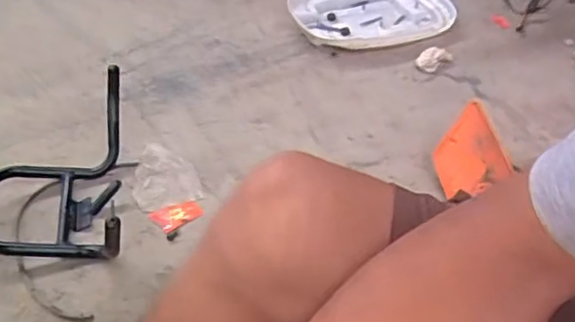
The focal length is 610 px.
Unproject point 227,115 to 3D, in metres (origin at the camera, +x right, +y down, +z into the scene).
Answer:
(-0.111, -0.084, 1.125)

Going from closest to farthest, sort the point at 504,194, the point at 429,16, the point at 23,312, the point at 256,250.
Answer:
the point at 504,194 < the point at 256,250 < the point at 23,312 < the point at 429,16

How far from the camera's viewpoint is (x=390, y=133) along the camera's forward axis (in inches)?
42.57

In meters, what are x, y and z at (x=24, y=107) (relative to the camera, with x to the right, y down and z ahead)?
(-0.487, -0.100, 1.125)

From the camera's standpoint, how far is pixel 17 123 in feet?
3.574

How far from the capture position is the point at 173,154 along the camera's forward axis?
1033mm

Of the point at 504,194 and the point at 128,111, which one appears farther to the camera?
the point at 128,111

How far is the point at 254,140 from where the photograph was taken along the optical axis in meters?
1.082

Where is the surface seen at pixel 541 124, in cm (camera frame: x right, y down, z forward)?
(46.4, -6.6, 110.8)

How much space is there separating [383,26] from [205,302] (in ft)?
3.240

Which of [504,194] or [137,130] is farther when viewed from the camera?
[137,130]

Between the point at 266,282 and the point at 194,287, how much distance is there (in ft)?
0.286

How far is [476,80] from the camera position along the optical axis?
1.235 meters

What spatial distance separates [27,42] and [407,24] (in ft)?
2.704

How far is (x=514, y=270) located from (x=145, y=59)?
1077mm

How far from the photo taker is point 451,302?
30.2 centimetres

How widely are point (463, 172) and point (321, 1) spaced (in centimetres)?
62.2

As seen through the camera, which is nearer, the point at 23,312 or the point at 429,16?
the point at 23,312

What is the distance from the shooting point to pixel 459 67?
1.284 metres

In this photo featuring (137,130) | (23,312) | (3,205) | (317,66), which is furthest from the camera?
(317,66)

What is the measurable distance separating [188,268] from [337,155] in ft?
2.005

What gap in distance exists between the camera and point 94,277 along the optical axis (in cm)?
83.0

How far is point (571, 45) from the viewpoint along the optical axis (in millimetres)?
1329
